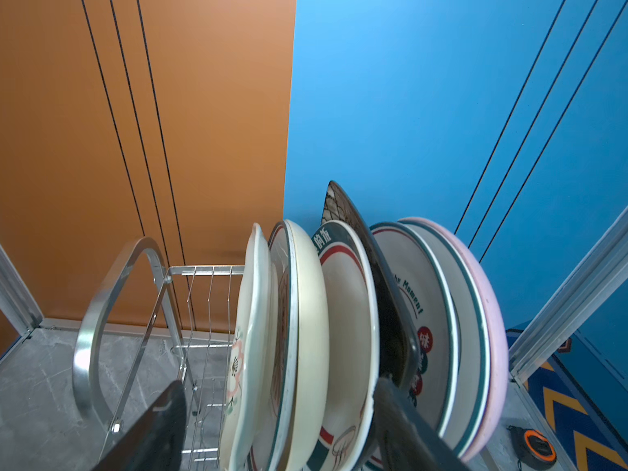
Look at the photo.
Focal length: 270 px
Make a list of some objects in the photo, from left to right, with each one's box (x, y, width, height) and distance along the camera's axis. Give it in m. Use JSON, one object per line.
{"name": "black plate", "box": [321, 180, 98, 288], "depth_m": 0.141}
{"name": "white plate", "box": [371, 222, 89, 215], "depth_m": 0.219}
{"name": "white plate", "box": [401, 218, 108, 243], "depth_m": 0.166}
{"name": "white plate", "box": [402, 220, 89, 237], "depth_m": 0.170}
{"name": "orange black tape measure", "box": [508, 426, 49, 44], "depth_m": 0.486}

